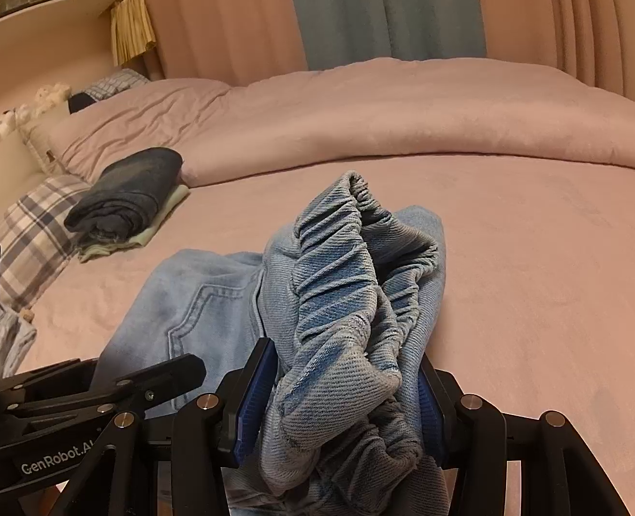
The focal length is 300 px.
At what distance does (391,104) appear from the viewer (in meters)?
0.448

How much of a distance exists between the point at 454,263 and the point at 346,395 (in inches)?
8.23

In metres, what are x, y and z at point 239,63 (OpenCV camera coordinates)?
(-0.362, -0.870, 1.099)

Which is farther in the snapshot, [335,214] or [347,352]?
[335,214]

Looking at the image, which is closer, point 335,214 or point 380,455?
point 380,455

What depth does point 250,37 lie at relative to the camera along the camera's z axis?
1.020m

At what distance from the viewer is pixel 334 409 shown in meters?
0.075

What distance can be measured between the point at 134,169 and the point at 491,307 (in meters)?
0.606

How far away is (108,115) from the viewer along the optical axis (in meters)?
0.721

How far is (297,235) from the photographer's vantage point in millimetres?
118

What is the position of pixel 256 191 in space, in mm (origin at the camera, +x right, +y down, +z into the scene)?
(-101, -110, 478)

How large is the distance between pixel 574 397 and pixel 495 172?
1.076 ft

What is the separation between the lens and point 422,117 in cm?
40.9

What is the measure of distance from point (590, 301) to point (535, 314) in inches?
2.34

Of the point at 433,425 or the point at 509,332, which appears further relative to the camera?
the point at 509,332

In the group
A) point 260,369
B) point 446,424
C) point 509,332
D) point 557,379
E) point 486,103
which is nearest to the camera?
point 446,424

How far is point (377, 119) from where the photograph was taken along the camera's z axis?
43.4 cm

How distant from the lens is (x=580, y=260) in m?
0.200

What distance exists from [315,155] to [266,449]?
0.470m

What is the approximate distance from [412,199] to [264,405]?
31.4 cm

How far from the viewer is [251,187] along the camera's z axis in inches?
19.64

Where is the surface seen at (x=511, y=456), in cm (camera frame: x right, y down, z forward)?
(5.2, 5.4, 5.5)

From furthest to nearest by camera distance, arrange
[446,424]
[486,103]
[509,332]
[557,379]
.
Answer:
[486,103], [509,332], [557,379], [446,424]
